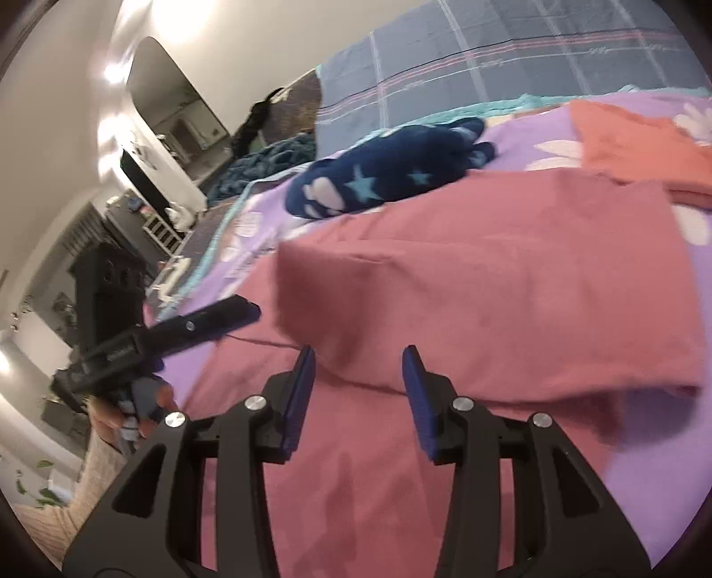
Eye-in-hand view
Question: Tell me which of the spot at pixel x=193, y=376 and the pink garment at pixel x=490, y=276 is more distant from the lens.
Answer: I think the spot at pixel x=193, y=376.

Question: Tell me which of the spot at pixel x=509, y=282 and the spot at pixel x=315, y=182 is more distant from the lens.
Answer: I think the spot at pixel x=315, y=182.

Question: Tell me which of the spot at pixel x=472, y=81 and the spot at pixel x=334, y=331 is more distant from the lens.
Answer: I think the spot at pixel x=472, y=81.

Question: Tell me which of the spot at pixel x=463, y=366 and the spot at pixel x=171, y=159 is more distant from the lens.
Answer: I think the spot at pixel x=171, y=159.

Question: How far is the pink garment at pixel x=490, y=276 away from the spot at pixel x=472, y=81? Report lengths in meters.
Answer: Approximately 0.706 meters.

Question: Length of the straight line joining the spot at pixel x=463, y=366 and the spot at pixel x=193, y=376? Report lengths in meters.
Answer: Approximately 0.346 meters.

